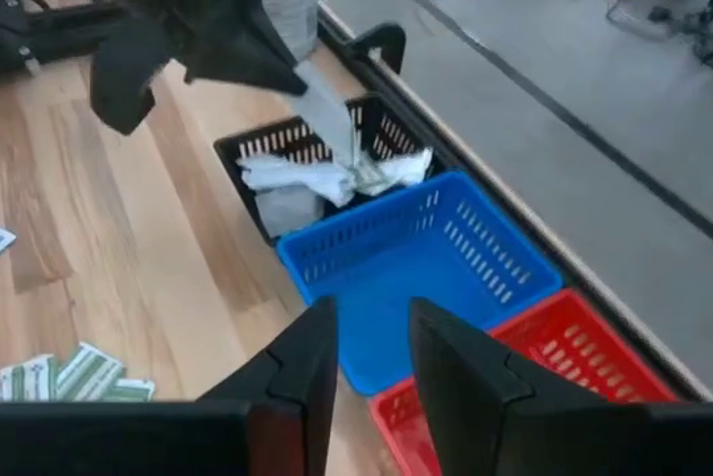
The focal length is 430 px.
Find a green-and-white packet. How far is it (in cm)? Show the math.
Position in the image: (131, 389)
Edge pixels: (110, 390), (153, 390)
Span in pixels = 153 - 110 = 43 px
Actual span ~ 2.7 cm
Distance from the camera = focal length * actual span / span in pixels = 430 * 2.7 / 43 = 27.0 cm
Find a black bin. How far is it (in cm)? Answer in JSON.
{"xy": [287, 139], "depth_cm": 35.9}
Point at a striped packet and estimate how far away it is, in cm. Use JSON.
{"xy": [90, 372], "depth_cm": 27.8}
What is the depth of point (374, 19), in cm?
235.3
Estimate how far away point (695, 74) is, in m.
2.163
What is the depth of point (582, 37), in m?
2.330
